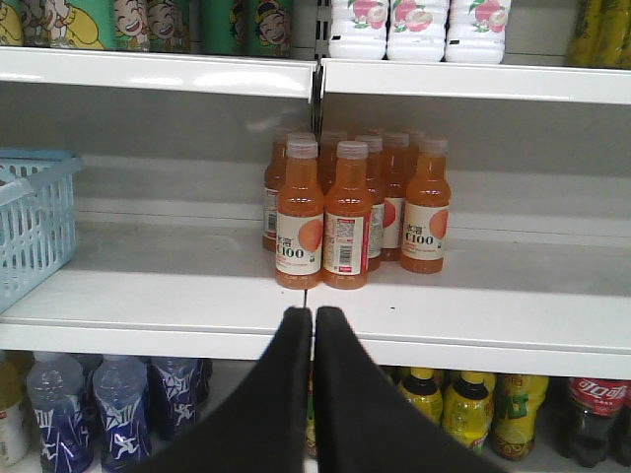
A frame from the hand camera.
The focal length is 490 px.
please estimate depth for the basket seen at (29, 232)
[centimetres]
Approximately 59.5 cm.
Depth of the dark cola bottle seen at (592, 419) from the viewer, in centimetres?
The depth is 74.4 cm.
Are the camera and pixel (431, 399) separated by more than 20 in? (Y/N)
Y
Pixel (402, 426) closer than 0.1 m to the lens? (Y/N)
Y
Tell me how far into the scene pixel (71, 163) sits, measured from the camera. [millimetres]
Depth: 661 mm.
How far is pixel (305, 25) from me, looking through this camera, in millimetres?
Pixel (305, 25) sits about 768 mm away.
